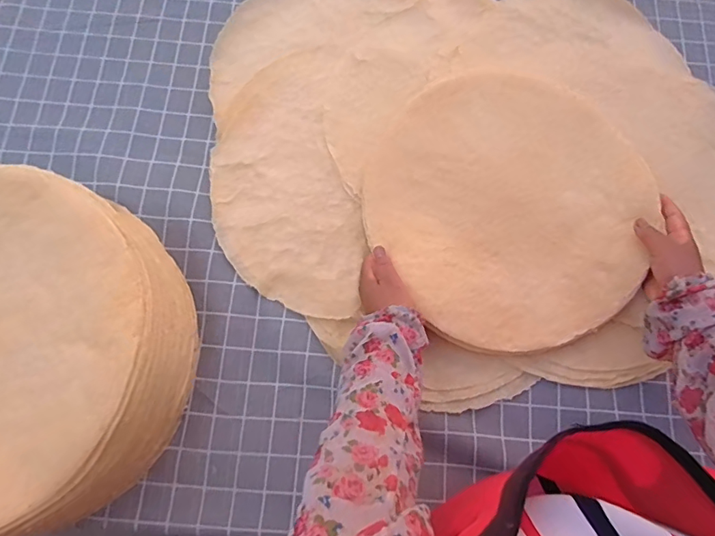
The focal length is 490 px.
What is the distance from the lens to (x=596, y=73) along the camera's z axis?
0.653 meters

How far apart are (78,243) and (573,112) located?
61.7 cm

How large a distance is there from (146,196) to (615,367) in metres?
0.644

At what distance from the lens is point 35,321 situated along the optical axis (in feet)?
1.751

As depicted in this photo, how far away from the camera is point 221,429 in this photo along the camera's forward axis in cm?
60.7

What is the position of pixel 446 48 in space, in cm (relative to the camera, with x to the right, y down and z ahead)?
(12.9, -31.4, 66.8)

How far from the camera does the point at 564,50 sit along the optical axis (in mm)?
659

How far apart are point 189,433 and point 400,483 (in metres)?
0.321

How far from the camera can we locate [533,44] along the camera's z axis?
66.5 centimetres

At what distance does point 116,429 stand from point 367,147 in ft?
1.364

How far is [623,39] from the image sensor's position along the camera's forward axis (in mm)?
664

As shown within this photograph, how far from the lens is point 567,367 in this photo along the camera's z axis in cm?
58.7

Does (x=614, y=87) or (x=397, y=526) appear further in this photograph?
(x=614, y=87)

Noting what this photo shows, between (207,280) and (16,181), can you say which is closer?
(16,181)

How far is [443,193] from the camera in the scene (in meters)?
0.605

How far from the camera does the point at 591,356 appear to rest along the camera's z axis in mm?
586

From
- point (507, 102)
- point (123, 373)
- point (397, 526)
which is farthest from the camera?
point (507, 102)

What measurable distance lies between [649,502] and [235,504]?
0.458 metres

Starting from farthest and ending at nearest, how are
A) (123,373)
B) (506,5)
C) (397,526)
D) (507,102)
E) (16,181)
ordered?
(506,5), (507,102), (16,181), (123,373), (397,526)

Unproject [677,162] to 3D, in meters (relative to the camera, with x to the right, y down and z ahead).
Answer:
(0.443, -0.147, 0.626)

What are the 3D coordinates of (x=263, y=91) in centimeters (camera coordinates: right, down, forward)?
(-12.8, -24.9, 68.4)

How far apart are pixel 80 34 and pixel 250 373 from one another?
56.8cm

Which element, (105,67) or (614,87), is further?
(105,67)
